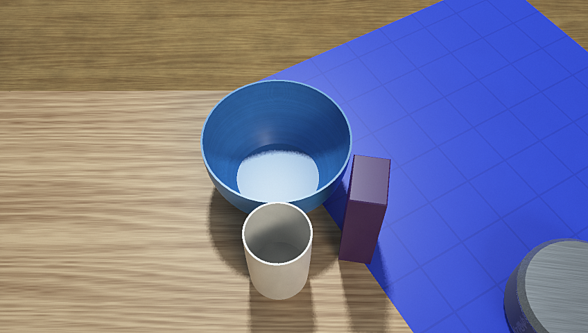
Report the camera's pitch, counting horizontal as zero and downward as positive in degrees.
57
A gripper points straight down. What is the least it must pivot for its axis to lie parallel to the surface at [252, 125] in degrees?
30
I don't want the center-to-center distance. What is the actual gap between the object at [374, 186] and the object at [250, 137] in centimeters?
0.7
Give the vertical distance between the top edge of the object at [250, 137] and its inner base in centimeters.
5.4
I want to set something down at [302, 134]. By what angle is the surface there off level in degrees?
55
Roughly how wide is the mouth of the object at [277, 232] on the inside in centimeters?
4.2
